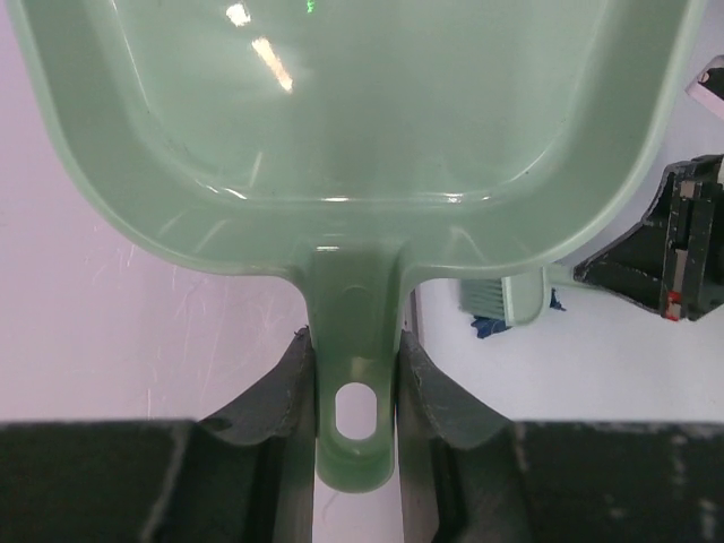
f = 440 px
What's the depth of the dustpan located at (x=339, y=113) in this frame in centimeters? Digits only.
Answer: 11.9
From the camera's viewpoint, is point (x=149, y=345) closer in than point (x=691, y=266)? Return a boolean.
Answer: false
Estimate the camera's range to point (x=524, y=45). (in centimeters) Digits only.
Answer: 11.2
Point (x=394, y=336) — depth in centimeters? Digits only.
Answer: 11.8
In terms of distance to the camera, which is greater: point (x=141, y=239) or point (x=520, y=393)?
Answer: point (x=520, y=393)
How far back from the lens is point (x=606, y=68) in centimeters? Digits only.
Answer: 10.7
Quick check: how far is the dustpan located at (x=339, y=113) from point (x=520, y=393) in centimeters? Digits only.
Answer: 42.2
